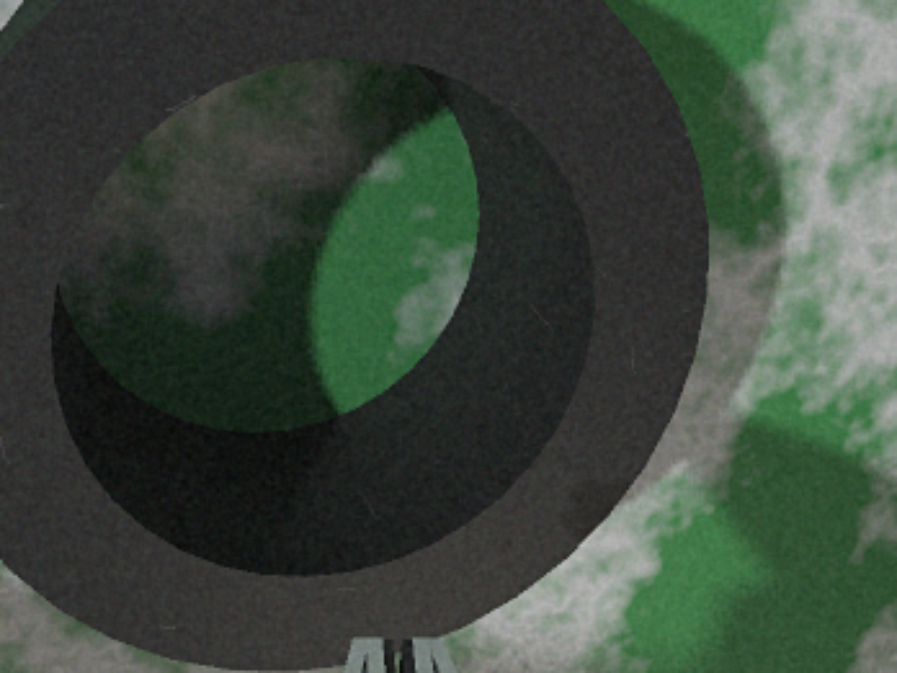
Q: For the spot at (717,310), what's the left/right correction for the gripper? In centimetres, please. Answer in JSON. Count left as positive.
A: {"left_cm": -7.3}
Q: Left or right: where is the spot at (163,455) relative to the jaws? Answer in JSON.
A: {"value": "left"}
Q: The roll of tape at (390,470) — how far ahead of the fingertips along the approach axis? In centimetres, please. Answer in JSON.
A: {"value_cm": 7.0}
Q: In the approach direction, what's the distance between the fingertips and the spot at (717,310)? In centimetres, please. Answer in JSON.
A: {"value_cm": 11.1}
